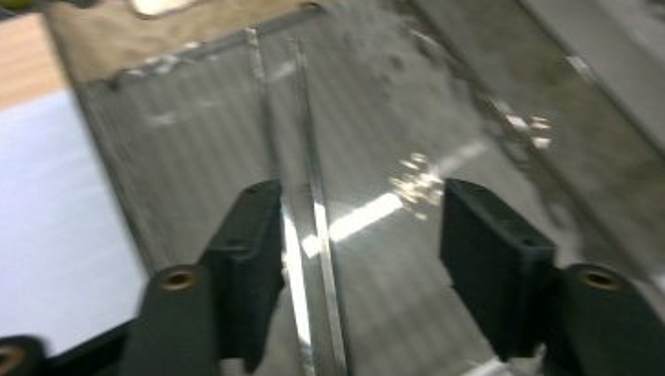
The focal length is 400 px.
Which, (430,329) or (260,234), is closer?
(260,234)

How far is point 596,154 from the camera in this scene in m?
0.247

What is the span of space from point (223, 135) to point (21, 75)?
0.154m

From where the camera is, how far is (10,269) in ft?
0.655

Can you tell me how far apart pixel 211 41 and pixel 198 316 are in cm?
24.4

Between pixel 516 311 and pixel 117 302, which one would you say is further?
pixel 117 302

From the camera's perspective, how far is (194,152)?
0.754 feet

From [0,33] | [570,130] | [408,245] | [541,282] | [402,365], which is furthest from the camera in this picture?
[0,33]

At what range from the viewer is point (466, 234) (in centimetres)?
9.0

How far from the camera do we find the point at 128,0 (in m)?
0.220

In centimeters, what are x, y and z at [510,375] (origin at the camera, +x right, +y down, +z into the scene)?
(8.8, 9.2, 19.6)

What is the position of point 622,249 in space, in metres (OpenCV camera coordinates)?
(0.165, 0.035, 0.225)

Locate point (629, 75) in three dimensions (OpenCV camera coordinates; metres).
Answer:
(0.209, -0.079, 0.277)

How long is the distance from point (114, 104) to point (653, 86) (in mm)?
358

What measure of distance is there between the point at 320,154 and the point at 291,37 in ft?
0.300

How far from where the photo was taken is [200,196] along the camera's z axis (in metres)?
0.220

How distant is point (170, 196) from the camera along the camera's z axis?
0.218 metres

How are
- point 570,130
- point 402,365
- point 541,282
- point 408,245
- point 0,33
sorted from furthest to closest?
point 0,33, point 570,130, point 408,245, point 402,365, point 541,282

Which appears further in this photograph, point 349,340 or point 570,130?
point 570,130

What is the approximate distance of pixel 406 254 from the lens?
214mm

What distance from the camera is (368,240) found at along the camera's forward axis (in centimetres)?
21.6

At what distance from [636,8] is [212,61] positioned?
0.983 ft

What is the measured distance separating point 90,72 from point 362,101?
0.155m
